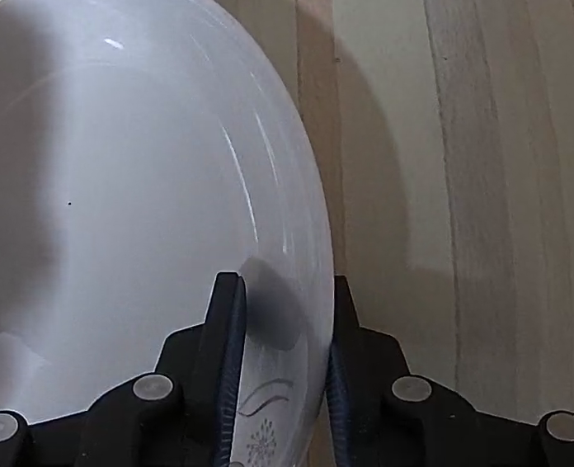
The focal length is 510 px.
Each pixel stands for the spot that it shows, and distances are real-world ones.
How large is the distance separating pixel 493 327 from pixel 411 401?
0.051m

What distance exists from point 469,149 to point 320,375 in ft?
0.220

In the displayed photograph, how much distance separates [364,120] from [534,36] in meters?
0.052

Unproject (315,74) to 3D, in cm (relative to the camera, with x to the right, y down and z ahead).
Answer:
(0.8, -4.4, 13.6)

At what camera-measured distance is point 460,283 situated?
118 mm

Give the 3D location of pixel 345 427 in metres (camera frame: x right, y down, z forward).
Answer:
(0.009, 0.030, 0.074)

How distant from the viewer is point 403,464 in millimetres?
67

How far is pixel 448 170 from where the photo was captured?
12.1 centimetres

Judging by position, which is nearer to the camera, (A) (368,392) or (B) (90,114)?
(A) (368,392)

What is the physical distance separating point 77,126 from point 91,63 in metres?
0.021

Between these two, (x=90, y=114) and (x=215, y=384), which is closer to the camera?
(x=215, y=384)

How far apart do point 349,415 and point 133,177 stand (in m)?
0.098

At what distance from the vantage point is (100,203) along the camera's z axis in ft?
0.486

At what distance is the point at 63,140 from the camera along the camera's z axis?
0.154m

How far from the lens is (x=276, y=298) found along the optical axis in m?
0.109

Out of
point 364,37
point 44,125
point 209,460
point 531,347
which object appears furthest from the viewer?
point 44,125

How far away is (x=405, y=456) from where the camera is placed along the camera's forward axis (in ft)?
0.224

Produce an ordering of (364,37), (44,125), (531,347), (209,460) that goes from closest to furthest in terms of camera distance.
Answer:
(209,460) < (531,347) < (364,37) < (44,125)

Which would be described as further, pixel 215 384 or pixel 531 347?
pixel 531 347

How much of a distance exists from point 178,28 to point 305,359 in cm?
8.8

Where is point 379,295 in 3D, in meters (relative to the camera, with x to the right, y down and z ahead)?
(0.023, 0.016, 0.125)

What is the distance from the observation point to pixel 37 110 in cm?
15.5

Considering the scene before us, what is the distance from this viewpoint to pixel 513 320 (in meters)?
0.112
